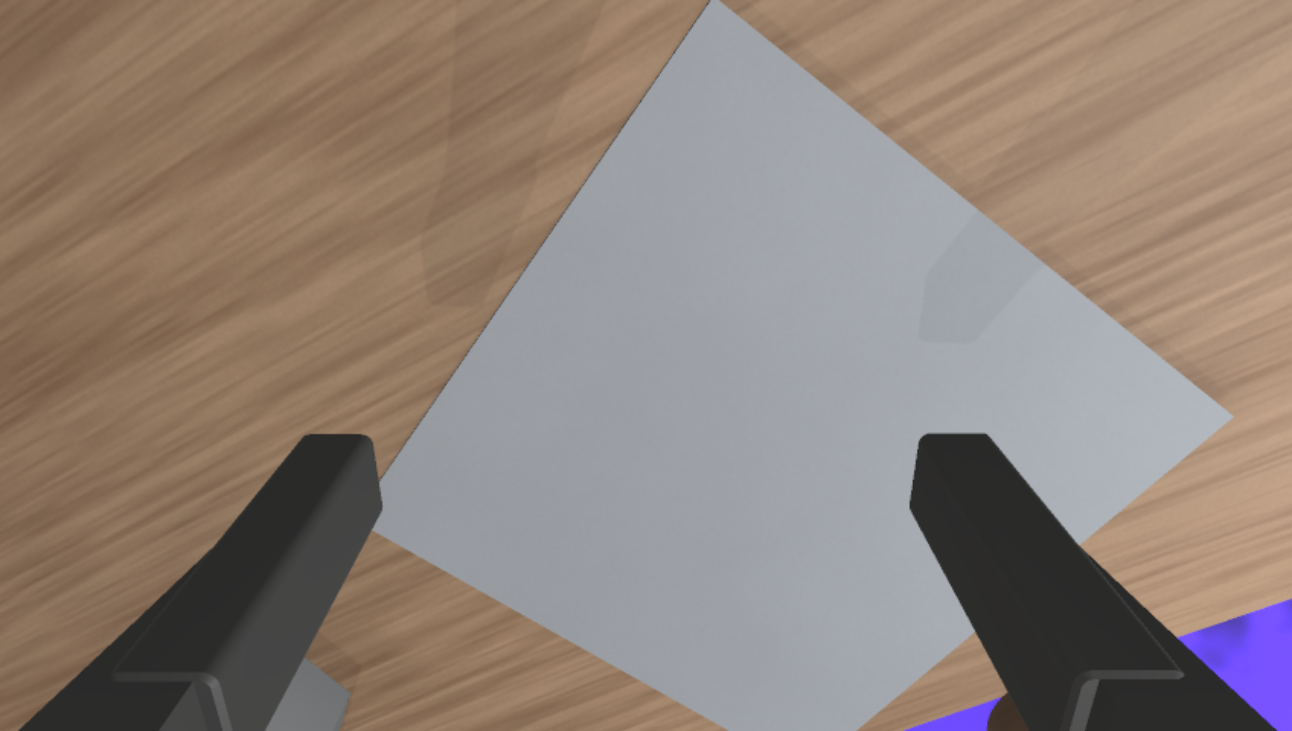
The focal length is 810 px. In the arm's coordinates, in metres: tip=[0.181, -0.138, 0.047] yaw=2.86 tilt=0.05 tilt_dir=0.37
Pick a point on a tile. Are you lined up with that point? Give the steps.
Tile: pixel (767, 401)
Going straight down, the gripper lands at: (652, 374)
Error right in the picture ≈ 0.019 m
Error up in the picture ≈ -0.005 m
Picture right, in the arm's axes = (cos(yaw), sin(yaw)) = (cos(2.86), sin(2.86)) = (-0.961, 0.278)
Picture up, in the arm's axes = (-sin(yaw), cos(yaw)) = (-0.278, -0.961)
Move = error right × picture right + error up × picture up = 0.019 × (-0.961, 0.278) + (-0.005) × (-0.278, -0.961) = (-0.017, 0.010) m
Target = tip + move = (0.181, -0.138) + (-0.017, 0.010) = (0.164, -0.128) m
Distance to move = √((-0.017)² + 0.010²) = 0.01972 m
Lined up (within 0.02 m)? 0.01972 < 0.02, so yes
